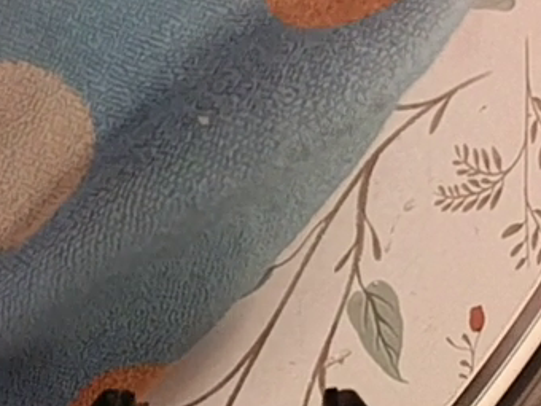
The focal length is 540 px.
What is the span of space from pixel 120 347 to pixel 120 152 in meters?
0.048

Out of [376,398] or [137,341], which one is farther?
[376,398]

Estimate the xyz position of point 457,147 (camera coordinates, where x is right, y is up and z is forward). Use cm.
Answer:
(5.2, 1.5, 14.4)

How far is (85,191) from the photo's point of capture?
0.120m

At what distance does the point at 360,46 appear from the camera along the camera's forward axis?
12.3 cm

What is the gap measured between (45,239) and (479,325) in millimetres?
124

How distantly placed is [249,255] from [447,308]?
0.202 feet

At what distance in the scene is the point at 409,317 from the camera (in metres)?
0.148

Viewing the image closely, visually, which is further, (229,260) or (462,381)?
(462,381)

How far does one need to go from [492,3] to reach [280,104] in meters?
0.073

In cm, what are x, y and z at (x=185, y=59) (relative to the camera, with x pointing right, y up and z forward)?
(-2.0, 3.4, 12.4)

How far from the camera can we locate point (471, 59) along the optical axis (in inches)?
5.60

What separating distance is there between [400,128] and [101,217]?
79 millimetres

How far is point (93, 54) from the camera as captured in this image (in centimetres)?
11.9

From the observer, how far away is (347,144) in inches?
5.32

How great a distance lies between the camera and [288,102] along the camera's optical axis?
0.128 m

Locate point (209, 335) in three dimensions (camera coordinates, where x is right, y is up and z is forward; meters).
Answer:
(-0.015, -0.034, 0.135)

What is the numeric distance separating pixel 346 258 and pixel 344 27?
5.8 cm

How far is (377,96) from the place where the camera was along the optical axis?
12.9cm

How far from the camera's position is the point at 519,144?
0.150 metres

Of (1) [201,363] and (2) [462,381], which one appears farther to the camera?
(2) [462,381]
